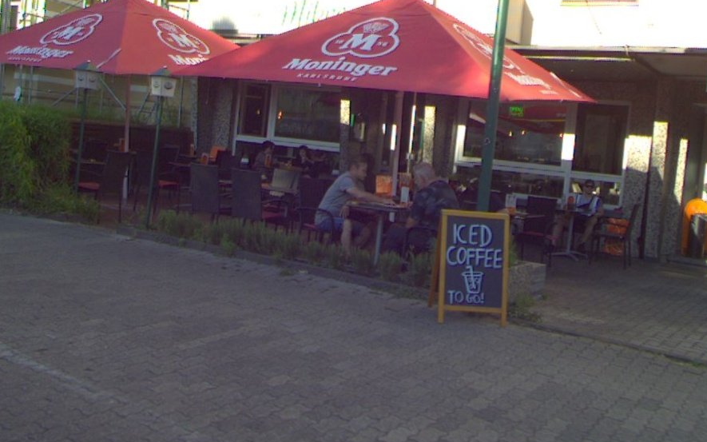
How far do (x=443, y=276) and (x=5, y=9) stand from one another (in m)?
14.6

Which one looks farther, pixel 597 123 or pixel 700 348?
pixel 597 123

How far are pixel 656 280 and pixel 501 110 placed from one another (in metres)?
5.28

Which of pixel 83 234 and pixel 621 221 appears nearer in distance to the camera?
pixel 83 234

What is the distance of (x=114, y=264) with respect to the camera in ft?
24.4

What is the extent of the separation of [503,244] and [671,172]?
7.59m

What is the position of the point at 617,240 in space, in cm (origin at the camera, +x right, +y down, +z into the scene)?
(396, 26, 1188)

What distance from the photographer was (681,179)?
1274 cm

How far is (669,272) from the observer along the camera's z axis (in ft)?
38.7

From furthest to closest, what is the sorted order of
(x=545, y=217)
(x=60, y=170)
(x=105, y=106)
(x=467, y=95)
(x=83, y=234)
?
(x=105, y=106) → (x=545, y=217) → (x=60, y=170) → (x=83, y=234) → (x=467, y=95)

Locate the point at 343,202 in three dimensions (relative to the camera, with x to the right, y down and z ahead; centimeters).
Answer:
(-10, -19, 833)

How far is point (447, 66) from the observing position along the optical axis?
788 centimetres

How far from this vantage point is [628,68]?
13040 mm

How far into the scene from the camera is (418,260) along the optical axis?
729 cm

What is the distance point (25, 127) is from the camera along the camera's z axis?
9.52m

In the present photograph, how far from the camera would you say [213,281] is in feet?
23.1

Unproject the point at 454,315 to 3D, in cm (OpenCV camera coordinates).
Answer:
(83, 73, 653)

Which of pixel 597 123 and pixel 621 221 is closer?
pixel 621 221

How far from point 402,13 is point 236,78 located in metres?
2.10

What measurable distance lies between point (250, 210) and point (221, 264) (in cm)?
137

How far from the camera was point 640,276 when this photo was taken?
11346 millimetres

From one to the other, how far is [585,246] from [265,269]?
6599 mm

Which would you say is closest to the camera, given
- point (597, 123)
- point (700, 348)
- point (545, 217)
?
point (700, 348)
